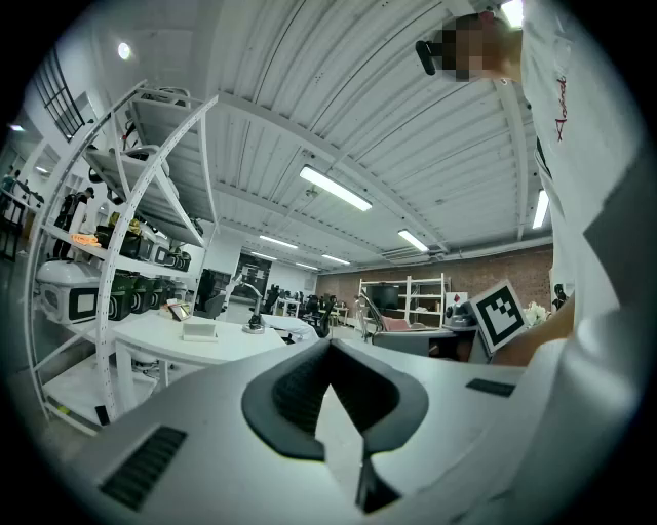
### Camera-to-spot at pixel [237, 185] range, in centimetres? A rough figure will do.
267

### Need the farther of the spot at pixel [461, 322] and the spot at pixel [287, 237] from the camera.
spot at pixel [287, 237]

### What distance is there between the spot at pixel [461, 322] and the spot at pixel [272, 209], in centimetres? A rough figure will do.
347

### Calculate the distance from the spot at pixel [371, 162] to the spot at pixel [237, 185]. I need it in centimetres. A rough figure will do.
252

### Please give distance of the spot at pixel [398, 306] from the spot at pixel [427, 260]. I need it in centimetres. A rough figure will do.
161

### which is deeper the spot at pixel [427, 260] or the spot at pixel [371, 162]
spot at pixel [427, 260]

